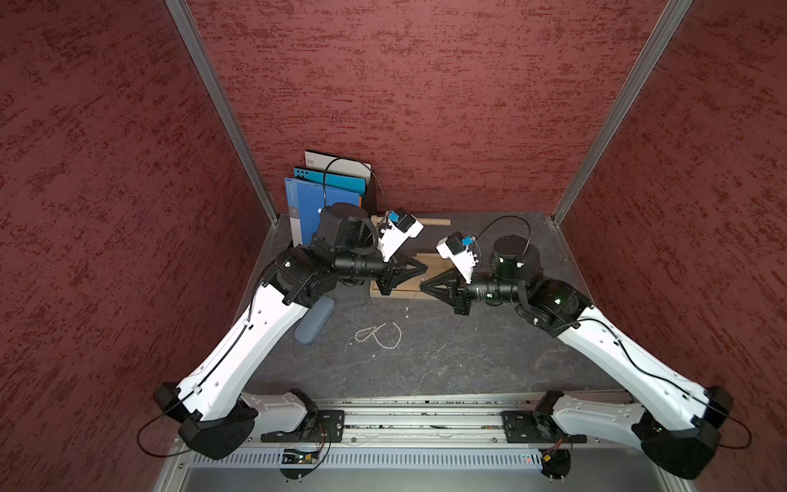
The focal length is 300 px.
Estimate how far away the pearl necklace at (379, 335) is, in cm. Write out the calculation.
Actual size ≈ 14.5 cm
Edge pixels: (355, 335), (403, 335)
Size in the image = 403 - 355 = 48 px
Depth = focal length × actual size / size in the image = 300 × 14.5 / 48 = 90.6 cm
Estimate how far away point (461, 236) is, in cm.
54.9
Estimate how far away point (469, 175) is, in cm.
111.4
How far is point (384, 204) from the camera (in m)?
1.236
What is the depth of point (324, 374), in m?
0.839
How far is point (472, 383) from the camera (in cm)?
82.6
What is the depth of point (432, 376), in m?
0.839
